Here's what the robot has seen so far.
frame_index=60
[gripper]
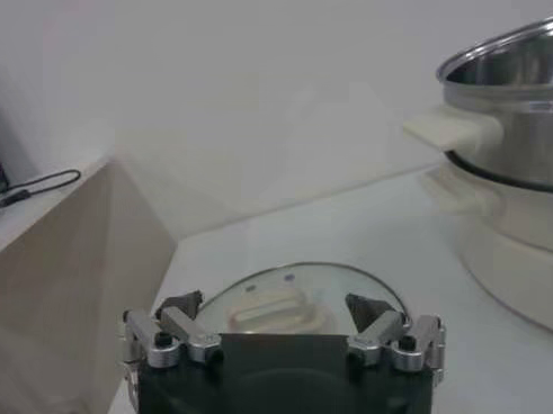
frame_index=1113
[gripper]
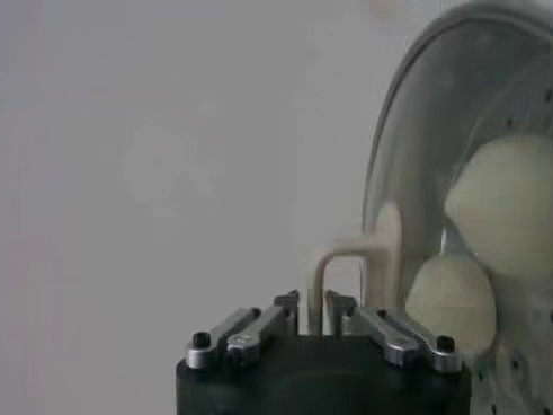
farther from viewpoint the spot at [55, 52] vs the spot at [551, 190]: the spot at [55, 52]
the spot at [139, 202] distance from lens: 50.8 cm
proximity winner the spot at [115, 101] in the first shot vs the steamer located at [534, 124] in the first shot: the steamer located at [534, 124] in the first shot
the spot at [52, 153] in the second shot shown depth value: 50.8 cm
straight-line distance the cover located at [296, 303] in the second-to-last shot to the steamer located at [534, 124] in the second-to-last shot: 25.4 cm
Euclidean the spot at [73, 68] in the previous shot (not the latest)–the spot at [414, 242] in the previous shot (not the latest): 59.3 cm
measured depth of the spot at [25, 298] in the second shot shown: 50.4 cm
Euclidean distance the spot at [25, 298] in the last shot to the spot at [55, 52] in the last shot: 32.8 cm
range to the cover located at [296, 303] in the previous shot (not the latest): 38.4 cm
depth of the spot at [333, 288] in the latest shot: 50.9 cm
